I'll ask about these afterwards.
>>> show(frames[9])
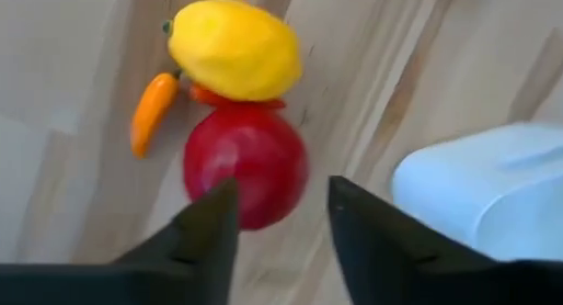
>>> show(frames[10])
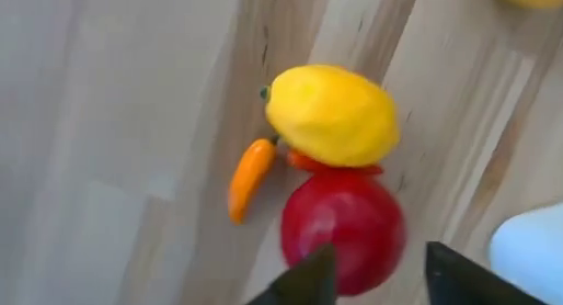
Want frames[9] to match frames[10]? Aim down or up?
up
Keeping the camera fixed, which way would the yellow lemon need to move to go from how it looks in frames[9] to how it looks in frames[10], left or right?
right
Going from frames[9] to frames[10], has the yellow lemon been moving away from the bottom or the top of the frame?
the top
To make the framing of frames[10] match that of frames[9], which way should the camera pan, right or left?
right
